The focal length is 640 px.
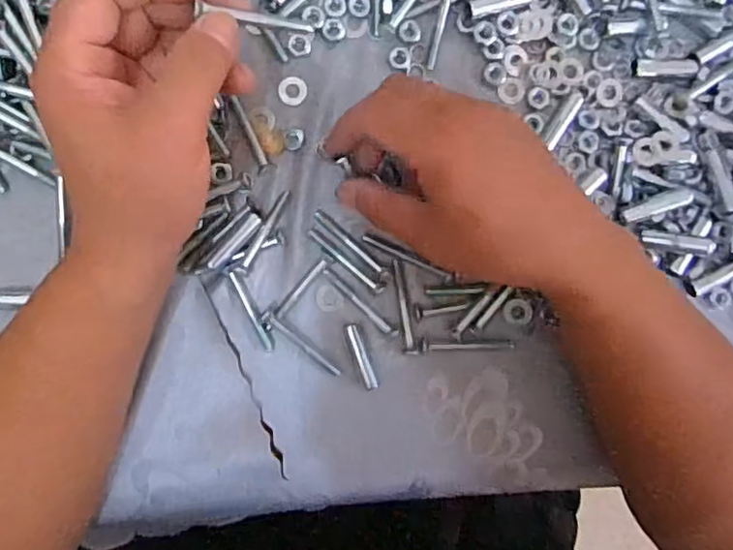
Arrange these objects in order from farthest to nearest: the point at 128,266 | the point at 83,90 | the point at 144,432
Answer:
1. the point at 144,432
2. the point at 128,266
3. the point at 83,90

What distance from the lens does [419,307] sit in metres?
0.372

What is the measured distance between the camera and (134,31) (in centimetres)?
27.8

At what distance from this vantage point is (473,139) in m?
0.294

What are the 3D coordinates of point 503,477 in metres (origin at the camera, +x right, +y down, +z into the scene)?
(0.082, 0.122, 0.381)

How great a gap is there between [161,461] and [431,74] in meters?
0.275

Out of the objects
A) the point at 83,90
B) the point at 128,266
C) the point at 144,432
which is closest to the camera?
the point at 83,90

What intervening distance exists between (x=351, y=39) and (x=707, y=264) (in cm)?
25.1

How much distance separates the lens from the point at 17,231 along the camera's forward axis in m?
0.361

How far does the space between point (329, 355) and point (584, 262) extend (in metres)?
0.153

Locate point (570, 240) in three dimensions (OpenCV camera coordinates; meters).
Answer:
(0.095, -0.016, 0.297)

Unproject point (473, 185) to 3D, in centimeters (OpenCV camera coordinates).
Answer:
(4.9, -4.1, 28.8)

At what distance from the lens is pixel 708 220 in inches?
14.90

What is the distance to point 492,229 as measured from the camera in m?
0.295

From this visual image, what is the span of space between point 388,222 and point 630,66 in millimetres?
185

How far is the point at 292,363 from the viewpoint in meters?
0.369

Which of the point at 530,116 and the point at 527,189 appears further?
the point at 530,116

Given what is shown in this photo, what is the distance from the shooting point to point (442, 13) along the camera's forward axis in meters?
0.369

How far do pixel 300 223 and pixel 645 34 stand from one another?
0.235m

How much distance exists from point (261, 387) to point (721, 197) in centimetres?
29.0

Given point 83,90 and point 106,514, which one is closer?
point 83,90

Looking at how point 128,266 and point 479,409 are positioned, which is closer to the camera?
point 128,266

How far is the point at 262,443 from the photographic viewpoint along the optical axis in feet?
1.204
